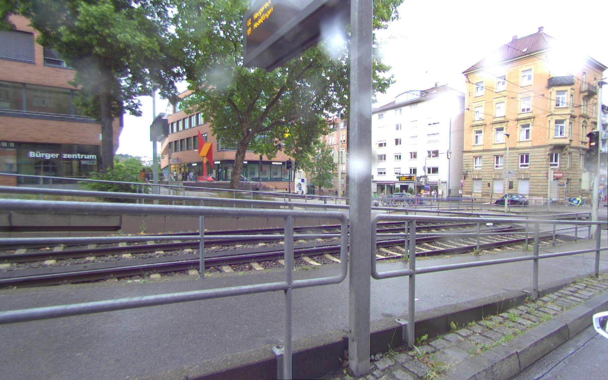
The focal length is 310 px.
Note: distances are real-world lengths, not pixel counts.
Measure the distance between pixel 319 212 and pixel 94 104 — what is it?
17.1 m

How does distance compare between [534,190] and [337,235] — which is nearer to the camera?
[337,235]

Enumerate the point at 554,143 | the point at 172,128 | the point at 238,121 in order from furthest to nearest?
the point at 172,128 > the point at 554,143 > the point at 238,121

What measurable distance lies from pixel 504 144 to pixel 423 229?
1610 inches

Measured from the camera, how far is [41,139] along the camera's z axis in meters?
21.2

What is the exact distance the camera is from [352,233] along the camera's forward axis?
35.3 feet

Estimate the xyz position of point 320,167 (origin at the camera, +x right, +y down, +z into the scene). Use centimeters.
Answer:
(231, -387, 4935)

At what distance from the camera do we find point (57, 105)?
87.8ft

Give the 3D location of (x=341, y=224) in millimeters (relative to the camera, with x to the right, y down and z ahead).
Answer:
(1403, 1218, 12468)

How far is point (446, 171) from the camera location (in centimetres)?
5309

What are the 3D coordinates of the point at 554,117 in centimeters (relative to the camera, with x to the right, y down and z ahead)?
(3169, -918, 3988)

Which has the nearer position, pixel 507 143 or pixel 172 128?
pixel 507 143

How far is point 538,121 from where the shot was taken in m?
41.3

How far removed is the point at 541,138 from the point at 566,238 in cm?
3914

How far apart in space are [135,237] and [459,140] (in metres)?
57.1

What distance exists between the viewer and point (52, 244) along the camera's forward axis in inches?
294

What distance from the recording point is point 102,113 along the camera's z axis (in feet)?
48.4

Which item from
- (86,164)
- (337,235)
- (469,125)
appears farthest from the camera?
(469,125)

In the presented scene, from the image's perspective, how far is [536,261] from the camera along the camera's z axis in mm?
6118

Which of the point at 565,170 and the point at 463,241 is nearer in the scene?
the point at 463,241

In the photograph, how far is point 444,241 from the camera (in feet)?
34.3

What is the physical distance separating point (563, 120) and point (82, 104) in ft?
165

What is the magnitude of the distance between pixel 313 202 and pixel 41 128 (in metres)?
25.1
